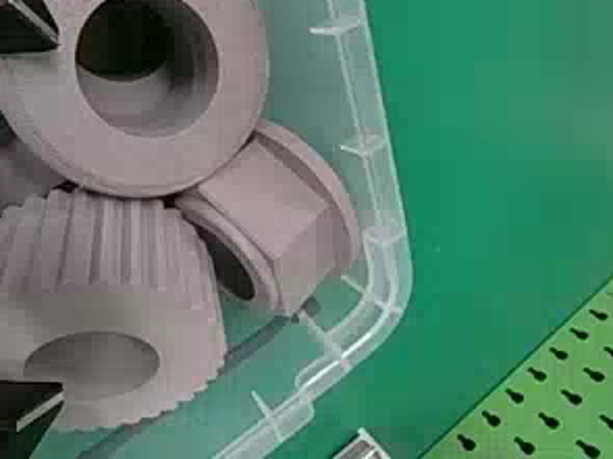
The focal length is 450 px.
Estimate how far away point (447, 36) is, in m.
0.376
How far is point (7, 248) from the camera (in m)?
0.157
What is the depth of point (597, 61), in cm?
50.0
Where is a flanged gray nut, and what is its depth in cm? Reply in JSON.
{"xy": [269, 210], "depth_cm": 18.7}
